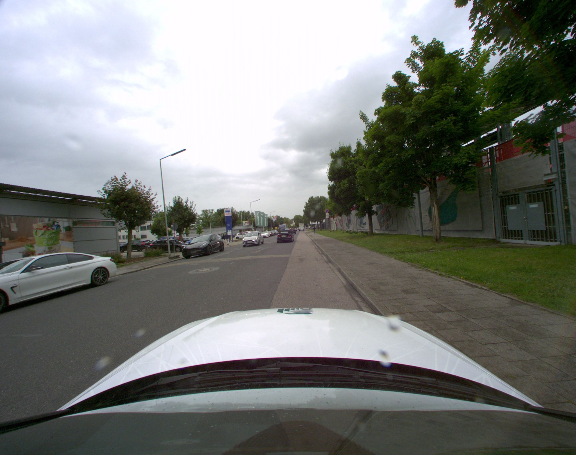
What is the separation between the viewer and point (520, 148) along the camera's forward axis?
189 inches

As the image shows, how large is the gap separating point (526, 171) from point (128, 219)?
22.8 m

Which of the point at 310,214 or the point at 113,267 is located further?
the point at 310,214

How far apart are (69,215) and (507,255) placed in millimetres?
24289

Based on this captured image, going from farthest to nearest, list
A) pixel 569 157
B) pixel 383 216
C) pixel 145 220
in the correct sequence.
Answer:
pixel 383 216 → pixel 145 220 → pixel 569 157

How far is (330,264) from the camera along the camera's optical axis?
884cm

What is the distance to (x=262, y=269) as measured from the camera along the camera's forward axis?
792cm

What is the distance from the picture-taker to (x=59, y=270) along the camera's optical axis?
21.6 feet

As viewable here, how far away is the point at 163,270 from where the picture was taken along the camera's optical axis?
1006 cm

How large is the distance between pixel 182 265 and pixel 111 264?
2975 millimetres

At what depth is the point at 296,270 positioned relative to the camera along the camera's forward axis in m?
7.66

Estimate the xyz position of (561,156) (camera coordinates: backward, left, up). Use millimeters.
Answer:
(-7022, -8774, 2241)

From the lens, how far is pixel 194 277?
7.41 meters

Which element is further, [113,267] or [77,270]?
[113,267]

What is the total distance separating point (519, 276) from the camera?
14.0ft

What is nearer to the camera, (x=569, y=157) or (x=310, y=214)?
(x=569, y=157)

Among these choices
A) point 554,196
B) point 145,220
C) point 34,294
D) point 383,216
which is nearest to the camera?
point 34,294

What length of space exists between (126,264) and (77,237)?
5610 millimetres

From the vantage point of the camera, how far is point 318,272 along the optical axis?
7.31 m

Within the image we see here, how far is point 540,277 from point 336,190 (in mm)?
16405

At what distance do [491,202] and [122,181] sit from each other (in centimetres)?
2288

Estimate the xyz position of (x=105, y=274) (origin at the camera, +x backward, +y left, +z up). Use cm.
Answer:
(-810, 701, -178)

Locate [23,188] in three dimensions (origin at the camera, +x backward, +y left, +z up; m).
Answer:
(-12.06, 15.02, 2.11)
